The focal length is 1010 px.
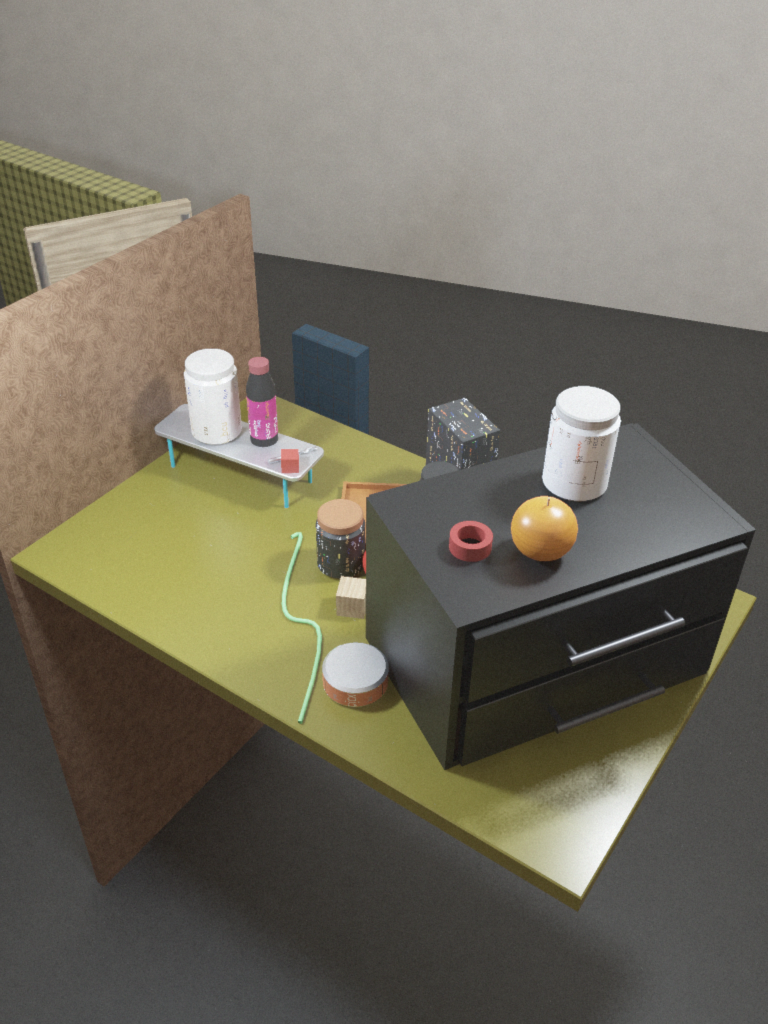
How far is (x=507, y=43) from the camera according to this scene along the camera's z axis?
11.394ft

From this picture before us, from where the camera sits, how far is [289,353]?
365.6 cm

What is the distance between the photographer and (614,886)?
2.067 metres

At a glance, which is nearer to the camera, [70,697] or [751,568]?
[70,697]

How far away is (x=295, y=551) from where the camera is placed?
1.496 metres

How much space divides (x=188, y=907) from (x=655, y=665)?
121.8 cm

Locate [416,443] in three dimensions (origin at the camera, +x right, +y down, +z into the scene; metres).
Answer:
(0.104, -0.220, 3.242)

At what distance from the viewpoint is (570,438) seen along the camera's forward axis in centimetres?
115.7

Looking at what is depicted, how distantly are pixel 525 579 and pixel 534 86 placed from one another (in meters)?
2.909

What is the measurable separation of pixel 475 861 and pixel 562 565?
46.67 inches

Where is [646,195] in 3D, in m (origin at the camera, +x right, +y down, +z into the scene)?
(0.950, -1.145, 3.649)

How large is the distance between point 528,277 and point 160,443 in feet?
8.620

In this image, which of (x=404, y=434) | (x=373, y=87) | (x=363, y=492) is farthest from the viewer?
(x=373, y=87)

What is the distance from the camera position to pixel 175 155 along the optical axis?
162.10 inches

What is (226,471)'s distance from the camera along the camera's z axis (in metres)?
1.652

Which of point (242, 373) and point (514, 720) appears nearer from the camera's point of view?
point (514, 720)

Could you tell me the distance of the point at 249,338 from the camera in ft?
5.777
